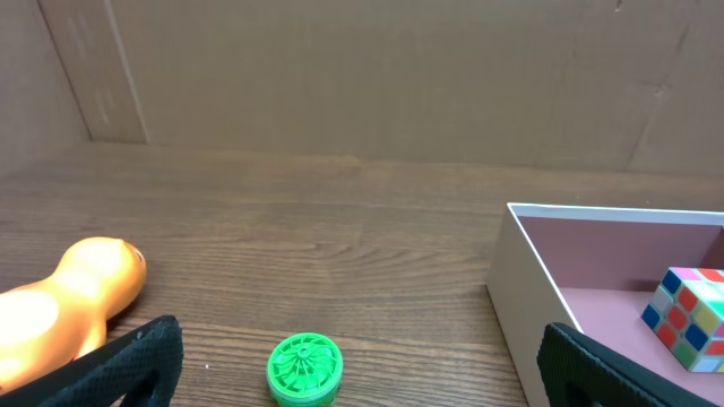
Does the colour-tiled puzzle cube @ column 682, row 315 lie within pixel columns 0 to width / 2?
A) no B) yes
A
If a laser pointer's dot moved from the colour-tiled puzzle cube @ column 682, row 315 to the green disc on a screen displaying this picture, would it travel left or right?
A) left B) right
A
